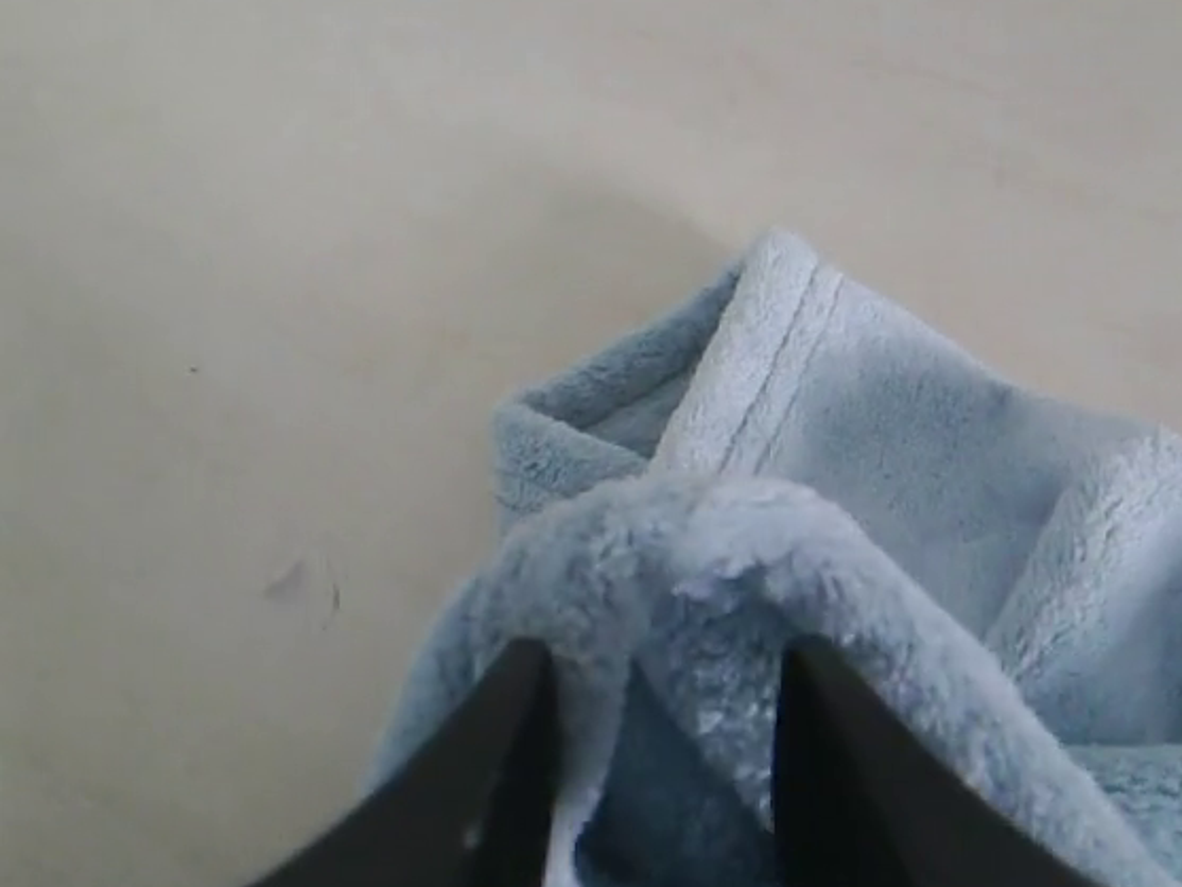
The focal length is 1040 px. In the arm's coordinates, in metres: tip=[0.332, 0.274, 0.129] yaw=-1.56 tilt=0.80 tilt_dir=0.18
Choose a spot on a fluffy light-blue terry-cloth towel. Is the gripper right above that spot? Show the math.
Fluffy light-blue terry-cloth towel: at (1106, 620)
Spot straight below the gripper: (763, 817)
Offset right in the image ≈ 0.070 m
Offset up in the image ≈ 0.030 m
Image right, in the arm's axes = (cos(yaw), sin(yaw)) = (cos(-1.56), sin(-1.56)) = (0.011, -1.000)
Image up, in the arm's axes = (-sin(yaw), cos(yaw)) = (1.000, 0.011)
Move = offset right × image right + offset up × image up = 0.070 × (0.011, -1.000) + 0.030 × (1.000, 0.011) = (0.031, -0.070) m
New position = tip + move = (0.332, 0.274) + (0.031, -0.070) = (0.363, 0.204) m
Distance to move = √(0.031² + (-0.070)²) = 0.077 m
Lined up (within 0.02 m)? 0.077 ≥ 0.02, so no
